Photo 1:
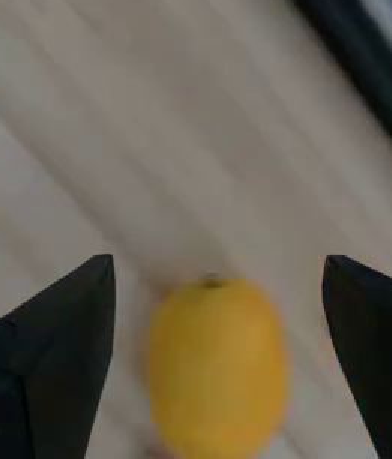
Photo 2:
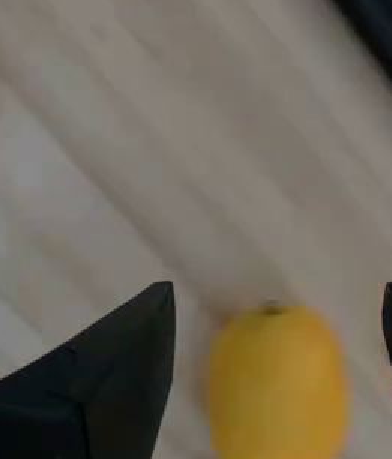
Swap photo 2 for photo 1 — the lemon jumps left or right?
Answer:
left
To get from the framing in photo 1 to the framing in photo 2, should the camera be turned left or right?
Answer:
left
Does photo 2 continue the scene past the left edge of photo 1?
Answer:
yes
